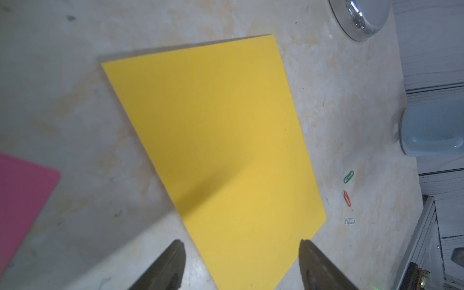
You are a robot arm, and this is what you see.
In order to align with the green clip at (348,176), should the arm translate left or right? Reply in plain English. It's right for the green clip at (348,176).
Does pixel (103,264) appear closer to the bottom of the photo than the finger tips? Yes.
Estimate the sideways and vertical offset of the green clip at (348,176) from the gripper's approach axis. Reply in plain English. Move the gripper 0.158m right and 0.044m down.
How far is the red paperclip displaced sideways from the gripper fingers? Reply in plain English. From here, 0.150m right.
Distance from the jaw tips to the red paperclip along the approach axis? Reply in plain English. Approximately 0.116m.
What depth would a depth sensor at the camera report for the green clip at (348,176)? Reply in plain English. It's 0.232m away.
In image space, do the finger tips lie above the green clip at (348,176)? No.
